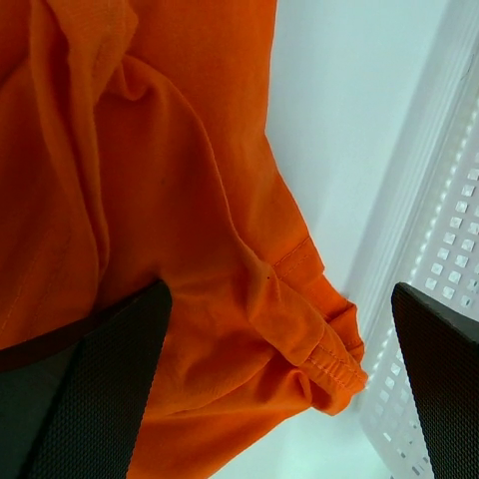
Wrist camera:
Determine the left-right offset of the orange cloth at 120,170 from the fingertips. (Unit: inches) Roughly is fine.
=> left by 2 in
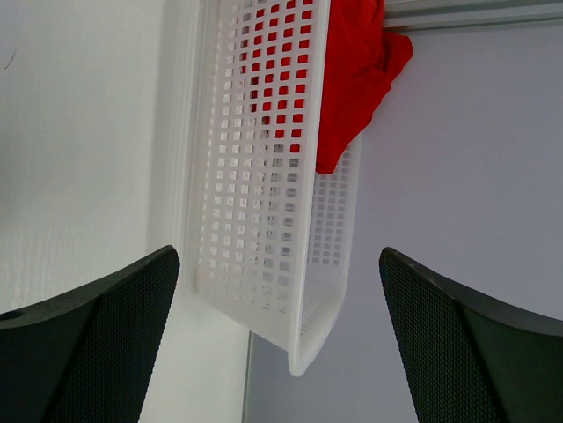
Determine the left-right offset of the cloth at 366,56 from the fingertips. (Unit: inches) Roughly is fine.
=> right by 4 in
